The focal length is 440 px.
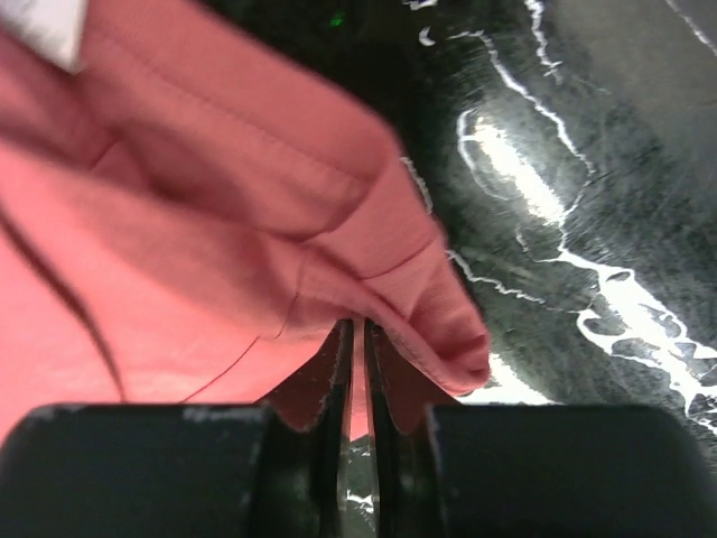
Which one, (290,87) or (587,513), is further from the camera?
(290,87)

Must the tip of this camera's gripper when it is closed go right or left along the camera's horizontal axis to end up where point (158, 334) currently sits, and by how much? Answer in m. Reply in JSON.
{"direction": "left", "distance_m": 0.068}

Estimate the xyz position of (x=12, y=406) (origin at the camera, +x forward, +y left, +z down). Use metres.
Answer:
(0.189, 0.153, 0.058)

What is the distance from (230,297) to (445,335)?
68mm

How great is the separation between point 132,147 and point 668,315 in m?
0.168

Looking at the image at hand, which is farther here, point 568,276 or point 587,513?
point 568,276

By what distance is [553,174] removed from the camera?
0.380ft

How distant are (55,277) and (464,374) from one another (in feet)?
0.445

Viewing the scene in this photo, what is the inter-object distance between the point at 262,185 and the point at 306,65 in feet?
0.107

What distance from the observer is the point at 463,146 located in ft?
0.373

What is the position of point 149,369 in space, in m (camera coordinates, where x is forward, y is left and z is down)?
(0.162, 0.079, 0.035)

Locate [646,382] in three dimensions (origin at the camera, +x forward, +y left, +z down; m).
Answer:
(0.158, -0.103, 0.040)

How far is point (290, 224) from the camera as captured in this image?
12.6 centimetres

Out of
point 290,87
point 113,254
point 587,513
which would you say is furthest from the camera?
point 113,254

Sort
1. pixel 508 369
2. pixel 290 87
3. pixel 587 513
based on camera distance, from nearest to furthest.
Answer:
pixel 587 513
pixel 290 87
pixel 508 369

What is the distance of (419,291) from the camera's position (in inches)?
5.21

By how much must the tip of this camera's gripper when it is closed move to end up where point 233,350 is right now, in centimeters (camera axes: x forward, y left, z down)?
(0.3, 4.3, 0.7)

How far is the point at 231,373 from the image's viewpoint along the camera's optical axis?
162 mm

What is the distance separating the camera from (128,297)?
0.459ft

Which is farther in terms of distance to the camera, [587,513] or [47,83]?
[47,83]

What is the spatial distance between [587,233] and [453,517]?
10.9 centimetres

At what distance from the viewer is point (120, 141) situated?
115mm

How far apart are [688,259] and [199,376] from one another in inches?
6.51

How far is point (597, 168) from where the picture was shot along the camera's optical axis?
4.49 inches

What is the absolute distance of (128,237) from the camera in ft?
0.412

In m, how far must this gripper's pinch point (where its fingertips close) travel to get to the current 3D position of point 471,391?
0.049

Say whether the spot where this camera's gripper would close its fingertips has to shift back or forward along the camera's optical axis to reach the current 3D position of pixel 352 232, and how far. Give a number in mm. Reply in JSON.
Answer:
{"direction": "back", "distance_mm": 24}
